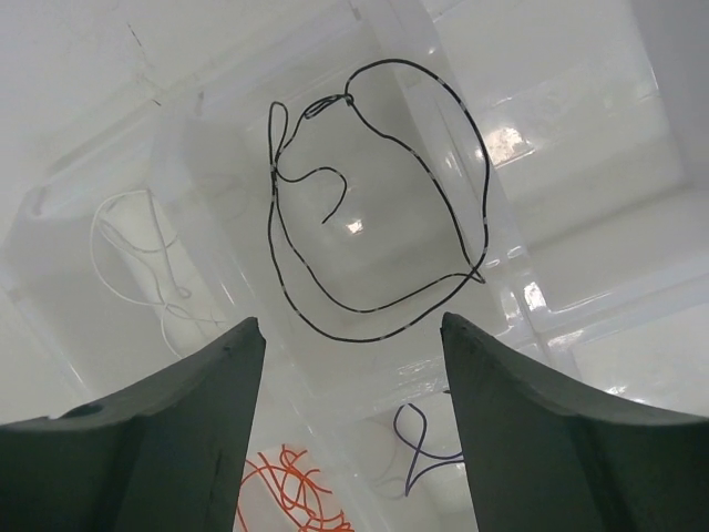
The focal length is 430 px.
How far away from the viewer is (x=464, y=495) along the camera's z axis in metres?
0.316

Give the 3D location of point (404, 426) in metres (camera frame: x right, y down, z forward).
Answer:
(0.035, 0.109, 0.305)

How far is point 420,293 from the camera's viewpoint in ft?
0.904

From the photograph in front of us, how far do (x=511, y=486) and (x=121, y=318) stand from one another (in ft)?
0.871

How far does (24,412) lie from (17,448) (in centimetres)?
41.1

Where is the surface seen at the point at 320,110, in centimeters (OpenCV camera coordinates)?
(-2.1, -9.5, 25.2)

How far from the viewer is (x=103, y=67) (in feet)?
0.875

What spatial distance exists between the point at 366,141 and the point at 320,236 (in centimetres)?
6.5

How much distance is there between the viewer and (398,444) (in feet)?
1.013

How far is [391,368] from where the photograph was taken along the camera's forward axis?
0.213m

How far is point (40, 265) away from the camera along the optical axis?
24.2cm

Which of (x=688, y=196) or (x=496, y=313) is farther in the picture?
(x=688, y=196)

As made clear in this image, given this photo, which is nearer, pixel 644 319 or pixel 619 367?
pixel 644 319

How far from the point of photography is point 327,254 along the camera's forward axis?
278 millimetres

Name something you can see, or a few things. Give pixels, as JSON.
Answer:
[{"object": "black cable", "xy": [376, 201]}]

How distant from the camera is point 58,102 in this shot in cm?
27.8

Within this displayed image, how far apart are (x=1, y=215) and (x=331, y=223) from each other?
0.798ft

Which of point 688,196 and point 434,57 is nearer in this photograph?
point 434,57
